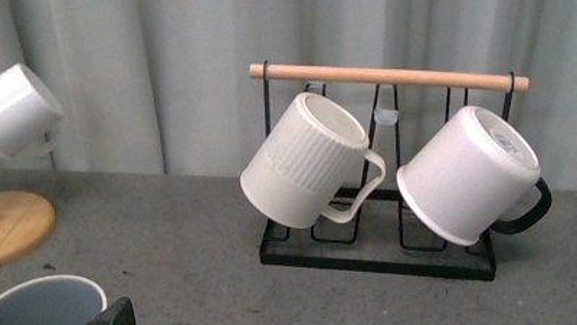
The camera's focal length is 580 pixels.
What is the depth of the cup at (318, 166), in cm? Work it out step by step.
True size ≈ 11.5 cm
Opposite edges: (279, 223), (353, 117)
Size in the image = √((353 − 279)² + (223 − 117)²) = 129 px
Depth = focal length × true size ÷ size in the image = 580 × 11.5 ÷ 129 = 51.7 cm
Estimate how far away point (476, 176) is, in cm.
45.4
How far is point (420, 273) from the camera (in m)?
0.544
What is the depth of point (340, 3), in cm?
60.6
